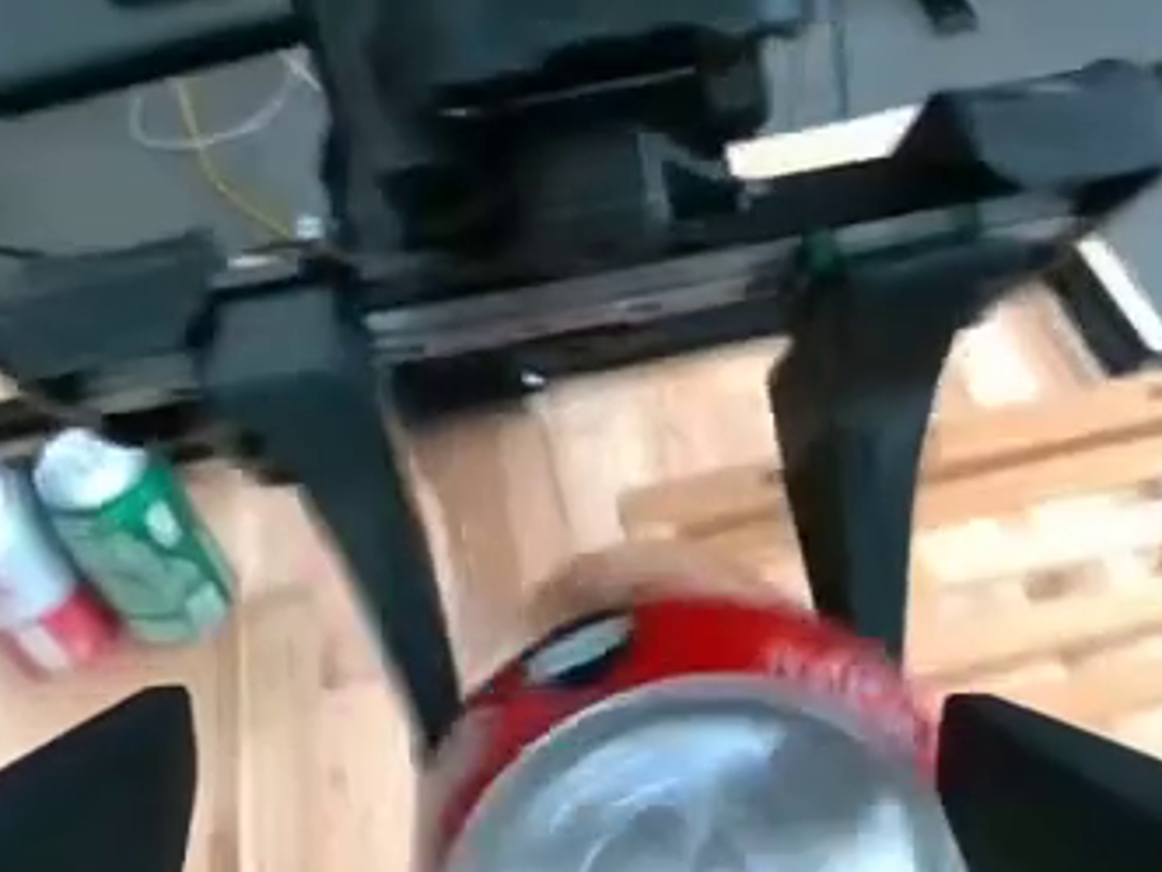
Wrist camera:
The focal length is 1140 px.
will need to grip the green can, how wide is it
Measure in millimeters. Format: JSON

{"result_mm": 64}

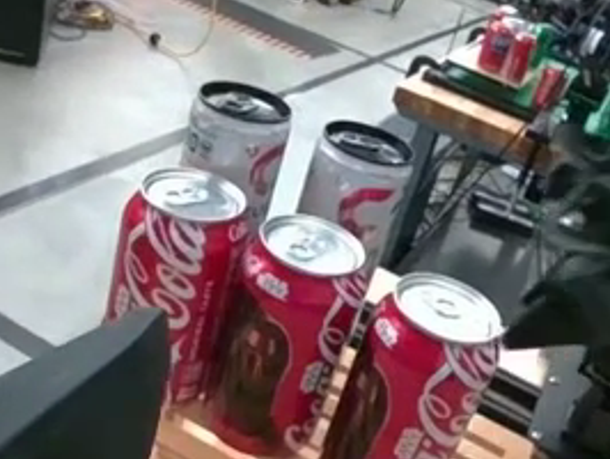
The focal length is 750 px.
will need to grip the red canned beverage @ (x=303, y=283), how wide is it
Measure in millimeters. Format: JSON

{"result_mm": 58}

